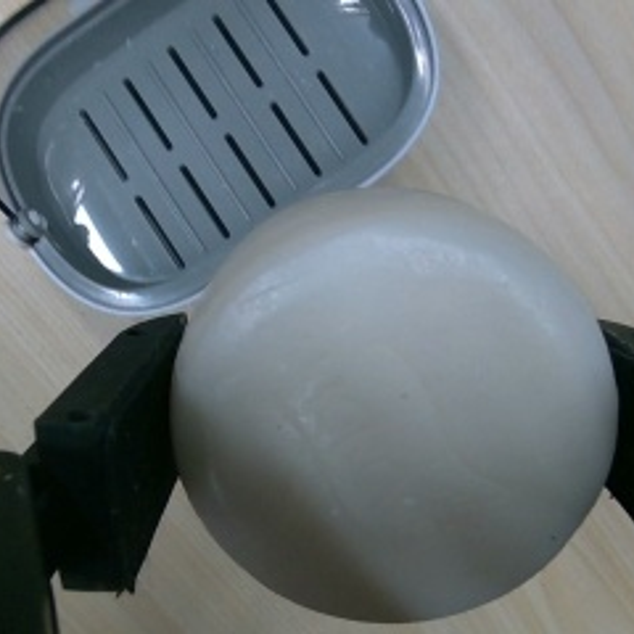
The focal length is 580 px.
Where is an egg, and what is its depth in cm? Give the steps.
Location: (394, 392)
Edge pixels: (217, 278), (566, 540)
Apparent size = sqrt((566 - 217)**2 + (540 - 278)**2) = 436 px
Real size ~ 6.1 cm
Depth = focal length * real size / apparent size = 580 * 6.1 / 436 = 8.1 cm
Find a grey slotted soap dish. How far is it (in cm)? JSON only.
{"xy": [159, 114], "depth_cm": 19.9}
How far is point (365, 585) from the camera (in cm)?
8.1
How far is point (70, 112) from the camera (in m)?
0.199
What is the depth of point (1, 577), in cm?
5.0
